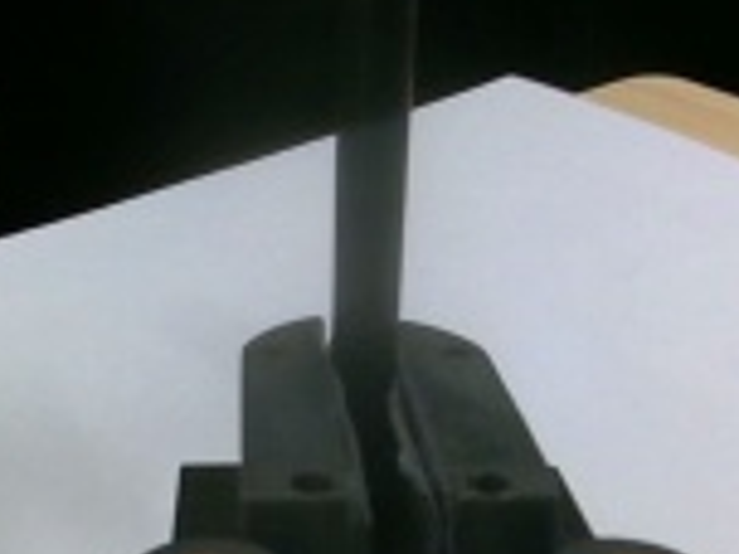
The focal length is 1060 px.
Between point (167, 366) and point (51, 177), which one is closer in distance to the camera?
point (167, 366)

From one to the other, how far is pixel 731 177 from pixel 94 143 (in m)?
0.542

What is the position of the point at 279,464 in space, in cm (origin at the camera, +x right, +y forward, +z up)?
(-0.7, 8.0, -1.4)

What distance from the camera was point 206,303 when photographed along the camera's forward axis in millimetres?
425

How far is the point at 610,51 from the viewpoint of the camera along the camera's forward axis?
1.178m

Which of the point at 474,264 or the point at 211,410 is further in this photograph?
the point at 474,264

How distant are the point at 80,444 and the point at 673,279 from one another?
0.739ft

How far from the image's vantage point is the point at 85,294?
17.31 inches

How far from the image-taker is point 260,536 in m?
0.076

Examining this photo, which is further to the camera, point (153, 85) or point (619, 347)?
point (153, 85)

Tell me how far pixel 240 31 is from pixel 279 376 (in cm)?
82.1

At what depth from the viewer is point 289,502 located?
75mm

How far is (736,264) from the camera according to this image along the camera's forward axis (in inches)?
16.21

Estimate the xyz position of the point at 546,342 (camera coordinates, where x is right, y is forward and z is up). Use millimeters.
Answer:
(61, 378, -24)

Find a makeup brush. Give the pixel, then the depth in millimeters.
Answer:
(376,225), 94 millimeters

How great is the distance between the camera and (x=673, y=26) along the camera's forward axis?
1.208 metres

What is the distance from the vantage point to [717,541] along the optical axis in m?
0.289

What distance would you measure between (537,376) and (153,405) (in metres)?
0.133
